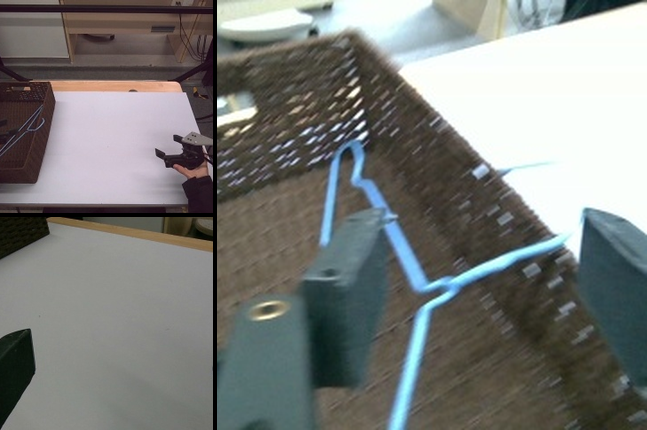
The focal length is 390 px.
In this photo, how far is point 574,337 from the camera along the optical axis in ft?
0.658

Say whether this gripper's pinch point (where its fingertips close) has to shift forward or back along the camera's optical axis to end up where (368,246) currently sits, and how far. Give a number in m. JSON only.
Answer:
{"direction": "back", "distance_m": 0.025}

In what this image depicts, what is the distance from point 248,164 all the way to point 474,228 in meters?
0.207

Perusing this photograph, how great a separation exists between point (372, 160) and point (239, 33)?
62.39 inches

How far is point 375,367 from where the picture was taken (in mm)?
252

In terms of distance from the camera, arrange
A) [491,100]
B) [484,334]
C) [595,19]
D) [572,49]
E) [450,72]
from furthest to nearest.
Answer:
1. [595,19]
2. [572,49]
3. [450,72]
4. [491,100]
5. [484,334]

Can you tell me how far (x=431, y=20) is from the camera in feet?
6.378

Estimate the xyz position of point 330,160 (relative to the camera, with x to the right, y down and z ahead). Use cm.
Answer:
(-9.5, -5.1, 36.9)

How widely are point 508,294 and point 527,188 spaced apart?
5.47 inches

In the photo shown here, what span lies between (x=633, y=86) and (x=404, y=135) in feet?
1.124

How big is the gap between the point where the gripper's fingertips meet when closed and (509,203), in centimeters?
10.1

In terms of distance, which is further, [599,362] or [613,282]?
[599,362]

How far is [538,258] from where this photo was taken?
0.200 m

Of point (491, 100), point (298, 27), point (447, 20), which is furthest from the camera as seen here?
point (447, 20)

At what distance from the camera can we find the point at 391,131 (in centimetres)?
31.9

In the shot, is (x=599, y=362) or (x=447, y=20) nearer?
(x=599, y=362)

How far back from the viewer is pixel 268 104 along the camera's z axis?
312 mm

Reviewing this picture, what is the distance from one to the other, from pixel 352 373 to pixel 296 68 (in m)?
0.284

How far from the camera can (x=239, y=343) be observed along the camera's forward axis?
6.3 centimetres

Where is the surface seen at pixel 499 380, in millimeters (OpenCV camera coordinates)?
(43, 105, 246)

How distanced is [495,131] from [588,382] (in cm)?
28.0

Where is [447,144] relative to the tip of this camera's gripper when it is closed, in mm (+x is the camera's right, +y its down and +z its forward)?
(-3, -52, 130)

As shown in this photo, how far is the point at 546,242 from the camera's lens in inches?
7.40

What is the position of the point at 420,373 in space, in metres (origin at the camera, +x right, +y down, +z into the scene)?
(-0.007, 0.102, 0.249)

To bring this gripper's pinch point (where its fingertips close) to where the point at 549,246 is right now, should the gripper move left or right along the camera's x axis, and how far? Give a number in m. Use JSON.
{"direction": "right", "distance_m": 0.044}

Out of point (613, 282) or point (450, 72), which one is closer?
point (613, 282)

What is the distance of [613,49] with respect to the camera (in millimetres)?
542
